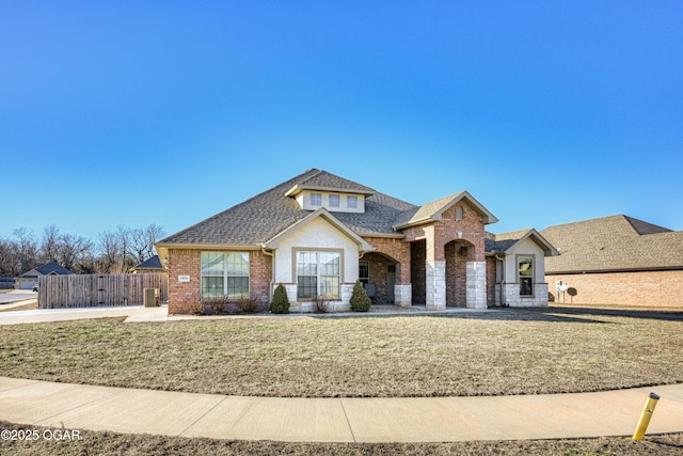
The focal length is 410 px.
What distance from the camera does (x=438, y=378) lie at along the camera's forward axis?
718 cm

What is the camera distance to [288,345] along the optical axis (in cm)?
1003

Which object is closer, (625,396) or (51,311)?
(625,396)

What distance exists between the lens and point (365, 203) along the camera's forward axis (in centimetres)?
2389

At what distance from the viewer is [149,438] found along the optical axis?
4.65 metres

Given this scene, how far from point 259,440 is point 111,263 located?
7394cm

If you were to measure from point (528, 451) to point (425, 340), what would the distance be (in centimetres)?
643

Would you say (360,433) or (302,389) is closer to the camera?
(360,433)

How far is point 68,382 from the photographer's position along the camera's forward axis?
22.9 feet

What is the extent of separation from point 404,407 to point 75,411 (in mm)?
4534

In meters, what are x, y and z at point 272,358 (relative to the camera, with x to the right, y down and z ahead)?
(-1.46, 2.77, 8.62)

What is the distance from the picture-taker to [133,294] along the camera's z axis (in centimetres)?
2570

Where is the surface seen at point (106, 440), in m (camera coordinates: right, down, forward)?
(-2.67, 2.41, 4.60)

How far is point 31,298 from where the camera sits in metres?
36.9

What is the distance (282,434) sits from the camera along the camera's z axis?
189 inches

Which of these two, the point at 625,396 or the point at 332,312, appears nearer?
the point at 625,396

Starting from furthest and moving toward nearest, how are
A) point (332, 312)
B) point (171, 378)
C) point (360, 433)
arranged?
point (332, 312) → point (171, 378) → point (360, 433)

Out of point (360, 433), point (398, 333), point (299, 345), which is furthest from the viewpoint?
point (398, 333)

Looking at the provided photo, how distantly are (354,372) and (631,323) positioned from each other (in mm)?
13145

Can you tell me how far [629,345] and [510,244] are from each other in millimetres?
12941

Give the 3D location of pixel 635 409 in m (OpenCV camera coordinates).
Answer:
(4.24, 2.62, 5.84)

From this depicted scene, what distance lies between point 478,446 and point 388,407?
1.49m

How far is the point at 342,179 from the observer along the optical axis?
75.8ft
